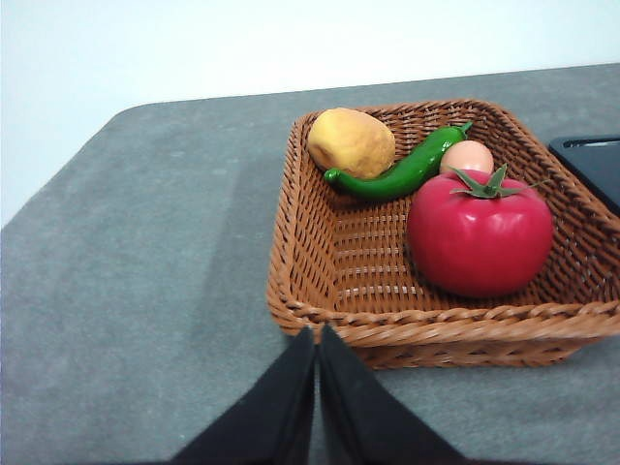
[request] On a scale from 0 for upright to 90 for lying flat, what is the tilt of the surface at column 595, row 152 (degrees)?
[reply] about 87°
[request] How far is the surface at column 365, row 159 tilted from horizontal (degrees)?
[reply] about 88°
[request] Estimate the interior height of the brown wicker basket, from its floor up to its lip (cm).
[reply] about 5.4 cm
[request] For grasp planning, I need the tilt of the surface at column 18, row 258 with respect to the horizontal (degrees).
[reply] about 0°
